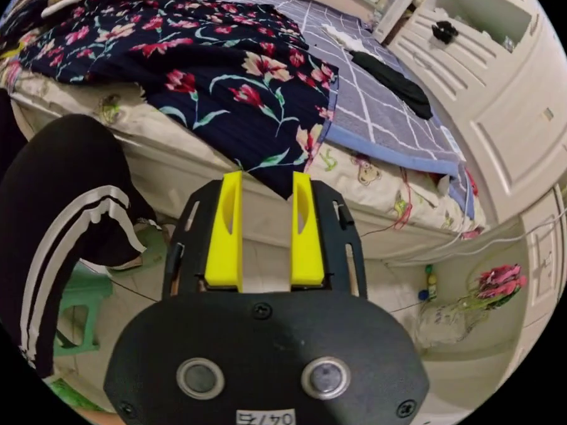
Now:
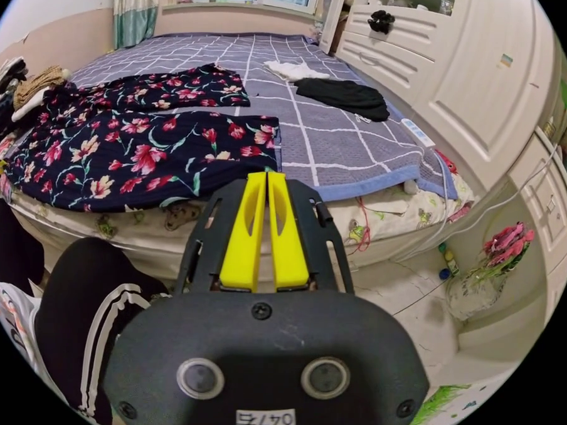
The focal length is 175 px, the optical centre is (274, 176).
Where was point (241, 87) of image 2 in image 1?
[299, 33]
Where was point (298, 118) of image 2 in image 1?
[354, 79]
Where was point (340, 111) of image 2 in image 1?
[390, 92]
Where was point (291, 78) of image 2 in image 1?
[348, 46]
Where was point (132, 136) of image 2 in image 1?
[176, 30]
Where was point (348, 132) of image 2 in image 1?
[398, 112]
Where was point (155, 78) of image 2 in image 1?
[209, 0]
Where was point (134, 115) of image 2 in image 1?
[182, 18]
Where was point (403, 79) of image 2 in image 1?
[451, 91]
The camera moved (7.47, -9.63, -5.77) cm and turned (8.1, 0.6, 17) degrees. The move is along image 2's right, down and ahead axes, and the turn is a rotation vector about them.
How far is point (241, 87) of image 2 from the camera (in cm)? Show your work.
Match in image 1: (299, 33)
Lens distortion: too large to triangulate
Depth ≈ 67.6 cm
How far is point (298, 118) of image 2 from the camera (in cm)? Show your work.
Match in image 1: (354, 79)
Lens distortion: too large to triangulate
Depth ≈ 57.8 cm
